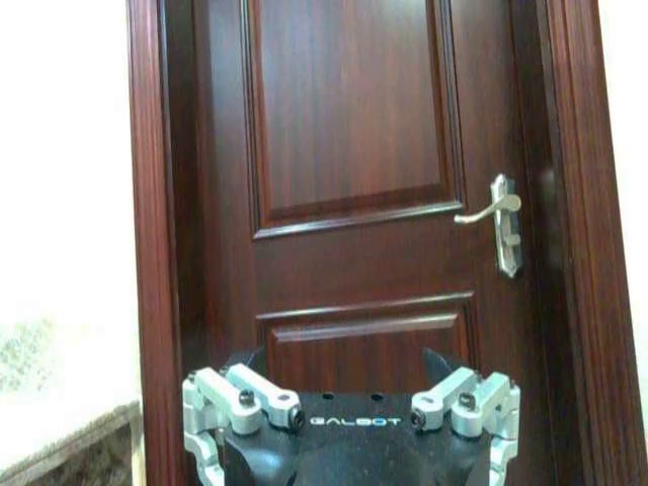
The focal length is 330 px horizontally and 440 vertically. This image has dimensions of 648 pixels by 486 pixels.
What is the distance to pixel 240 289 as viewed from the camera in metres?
0.724

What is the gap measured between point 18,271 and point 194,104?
1.637ft

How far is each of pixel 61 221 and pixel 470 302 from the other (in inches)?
35.35

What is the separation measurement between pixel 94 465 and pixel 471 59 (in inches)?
34.72

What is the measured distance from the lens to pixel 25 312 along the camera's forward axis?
0.746m

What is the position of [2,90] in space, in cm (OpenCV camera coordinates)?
(-75.7, -27.1, 76.5)

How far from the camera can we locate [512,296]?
63.3 cm

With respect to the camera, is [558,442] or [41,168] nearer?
[558,442]

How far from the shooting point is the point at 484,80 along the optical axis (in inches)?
25.67

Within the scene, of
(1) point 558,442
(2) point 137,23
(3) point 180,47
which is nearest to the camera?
(1) point 558,442

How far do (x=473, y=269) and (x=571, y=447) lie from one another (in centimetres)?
26.9

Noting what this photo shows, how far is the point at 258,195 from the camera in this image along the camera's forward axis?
0.724 m

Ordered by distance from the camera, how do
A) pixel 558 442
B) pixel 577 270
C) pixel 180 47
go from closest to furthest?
pixel 577 270 → pixel 558 442 → pixel 180 47

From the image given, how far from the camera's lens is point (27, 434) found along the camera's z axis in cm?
52.3

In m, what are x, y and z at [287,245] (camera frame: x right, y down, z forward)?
(-0.090, -0.002, 0.711)

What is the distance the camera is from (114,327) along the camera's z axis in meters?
0.696

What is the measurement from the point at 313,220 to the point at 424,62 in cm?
33.4

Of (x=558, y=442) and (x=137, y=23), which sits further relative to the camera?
(x=137, y=23)

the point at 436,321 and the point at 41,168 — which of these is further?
the point at 41,168

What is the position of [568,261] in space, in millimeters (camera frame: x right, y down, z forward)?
(391, 19, 534)

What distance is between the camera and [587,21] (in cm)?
51.8

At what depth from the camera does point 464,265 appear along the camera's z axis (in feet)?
2.132

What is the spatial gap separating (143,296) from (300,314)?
30.7 centimetres
